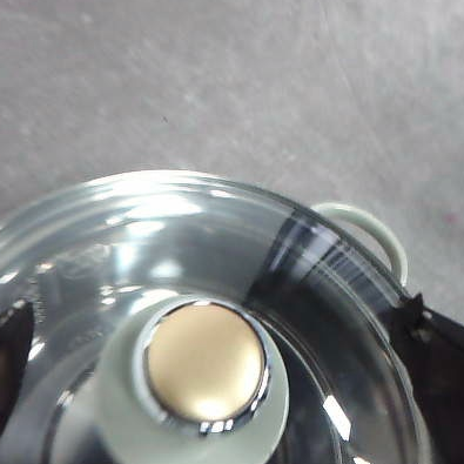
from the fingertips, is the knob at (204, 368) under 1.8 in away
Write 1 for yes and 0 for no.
0

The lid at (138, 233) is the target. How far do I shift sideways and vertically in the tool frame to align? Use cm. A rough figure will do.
4 to the left; 5 down

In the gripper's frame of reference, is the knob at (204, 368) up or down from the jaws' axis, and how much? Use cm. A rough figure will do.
4 down

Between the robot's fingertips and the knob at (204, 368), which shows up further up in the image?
the robot's fingertips

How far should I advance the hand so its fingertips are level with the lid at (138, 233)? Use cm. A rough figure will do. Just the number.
16

